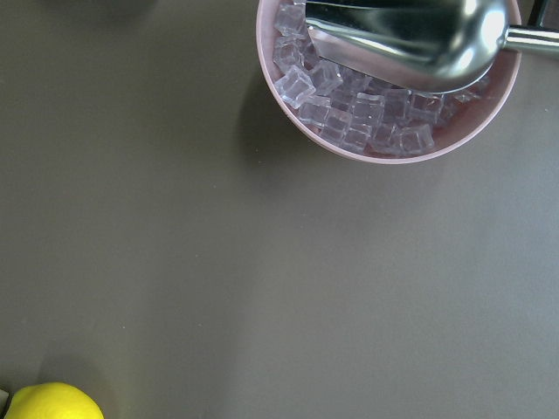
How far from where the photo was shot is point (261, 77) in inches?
15.44

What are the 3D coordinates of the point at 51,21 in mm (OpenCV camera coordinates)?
(-224, -183, 394)

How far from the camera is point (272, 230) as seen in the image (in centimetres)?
38.3

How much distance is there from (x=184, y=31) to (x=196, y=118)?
0.087m

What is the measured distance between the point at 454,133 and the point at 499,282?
16.0 centimetres

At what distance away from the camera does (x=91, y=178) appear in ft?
1.262

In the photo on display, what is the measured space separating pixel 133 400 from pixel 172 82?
0.990 feet

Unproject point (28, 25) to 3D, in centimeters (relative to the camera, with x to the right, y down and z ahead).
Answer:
(-24.7, -17.9, 39.3)

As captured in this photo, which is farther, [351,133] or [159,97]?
[159,97]

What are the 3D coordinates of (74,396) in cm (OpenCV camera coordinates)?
(-17.6, 16.1, 34.3)

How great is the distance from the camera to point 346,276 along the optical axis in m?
0.381

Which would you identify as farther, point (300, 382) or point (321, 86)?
point (300, 382)

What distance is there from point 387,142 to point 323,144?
6.5 cm

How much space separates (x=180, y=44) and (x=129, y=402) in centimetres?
34.3

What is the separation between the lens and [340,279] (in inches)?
14.97

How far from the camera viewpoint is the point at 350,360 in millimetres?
376

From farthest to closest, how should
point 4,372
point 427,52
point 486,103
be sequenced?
point 4,372 → point 486,103 → point 427,52

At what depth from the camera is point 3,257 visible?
38.0 centimetres

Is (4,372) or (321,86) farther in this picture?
(4,372)

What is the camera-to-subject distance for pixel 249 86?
39.1cm

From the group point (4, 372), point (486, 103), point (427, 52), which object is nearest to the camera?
point (427, 52)

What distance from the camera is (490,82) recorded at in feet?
1.039

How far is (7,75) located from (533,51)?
0.459 meters
